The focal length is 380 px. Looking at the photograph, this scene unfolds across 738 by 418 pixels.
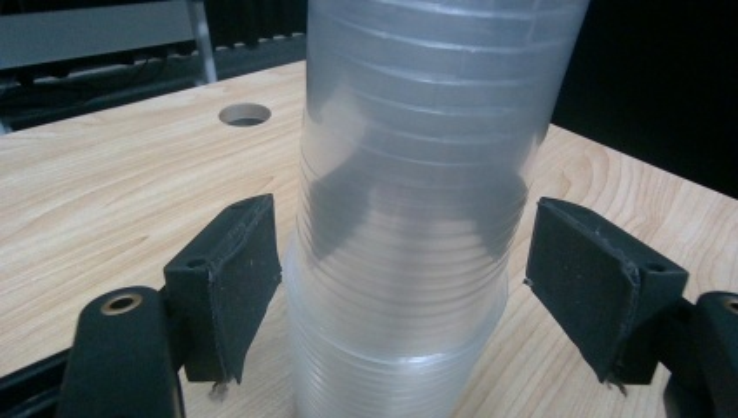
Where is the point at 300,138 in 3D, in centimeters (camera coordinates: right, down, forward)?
(-6.3, -6.5, 34.8)

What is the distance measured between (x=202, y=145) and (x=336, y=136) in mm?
288

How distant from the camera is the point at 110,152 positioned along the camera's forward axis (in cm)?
30.7

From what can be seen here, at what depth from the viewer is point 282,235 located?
252 mm

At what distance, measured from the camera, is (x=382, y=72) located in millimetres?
65

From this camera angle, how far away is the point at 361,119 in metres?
0.071

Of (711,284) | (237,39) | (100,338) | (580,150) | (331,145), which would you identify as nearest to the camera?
(100,338)

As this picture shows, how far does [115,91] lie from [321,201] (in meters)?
1.968

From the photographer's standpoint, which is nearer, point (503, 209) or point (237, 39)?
point (503, 209)

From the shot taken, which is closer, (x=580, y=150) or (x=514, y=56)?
(x=514, y=56)

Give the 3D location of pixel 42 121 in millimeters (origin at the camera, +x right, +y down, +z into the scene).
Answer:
(-1240, -336, 1424)

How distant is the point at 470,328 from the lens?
102 mm

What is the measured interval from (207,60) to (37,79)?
75.2cm

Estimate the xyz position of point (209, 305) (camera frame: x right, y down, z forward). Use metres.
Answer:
(-0.029, 0.017, 0.068)

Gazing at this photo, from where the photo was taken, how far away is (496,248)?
91 millimetres

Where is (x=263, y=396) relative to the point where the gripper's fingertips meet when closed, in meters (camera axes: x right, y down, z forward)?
(-0.058, 0.078, 0.059)

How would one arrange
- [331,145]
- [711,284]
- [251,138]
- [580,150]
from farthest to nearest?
[580,150] > [251,138] > [711,284] > [331,145]

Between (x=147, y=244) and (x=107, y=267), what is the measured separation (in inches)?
0.97

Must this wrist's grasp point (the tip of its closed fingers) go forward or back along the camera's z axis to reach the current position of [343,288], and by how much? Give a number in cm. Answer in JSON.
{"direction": "back", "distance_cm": 2.0}

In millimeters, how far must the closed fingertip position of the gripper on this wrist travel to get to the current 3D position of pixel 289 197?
182

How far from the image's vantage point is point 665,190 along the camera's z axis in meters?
0.334

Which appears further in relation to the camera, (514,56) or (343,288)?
(343,288)

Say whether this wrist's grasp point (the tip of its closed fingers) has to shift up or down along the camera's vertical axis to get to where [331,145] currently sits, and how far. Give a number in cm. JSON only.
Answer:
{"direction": "up", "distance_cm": 2.1}

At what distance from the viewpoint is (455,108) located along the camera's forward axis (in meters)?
0.065

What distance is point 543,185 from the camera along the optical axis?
0.324 m

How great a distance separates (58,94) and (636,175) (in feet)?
6.634

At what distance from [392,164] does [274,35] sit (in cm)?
248.1
